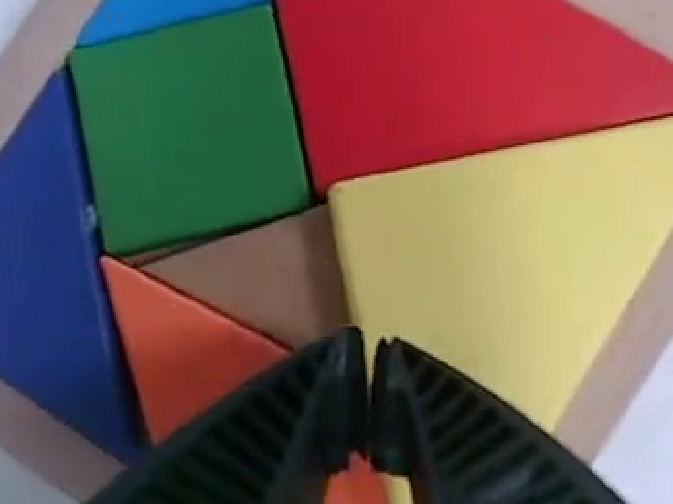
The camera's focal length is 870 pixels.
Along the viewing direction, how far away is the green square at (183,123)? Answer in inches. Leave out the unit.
6.0
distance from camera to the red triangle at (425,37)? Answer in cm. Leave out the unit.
14.9
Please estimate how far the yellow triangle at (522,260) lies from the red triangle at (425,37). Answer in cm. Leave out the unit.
4.2
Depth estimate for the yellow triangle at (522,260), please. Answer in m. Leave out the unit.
0.142
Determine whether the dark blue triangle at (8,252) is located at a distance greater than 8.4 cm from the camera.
yes
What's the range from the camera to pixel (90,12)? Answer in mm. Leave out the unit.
157
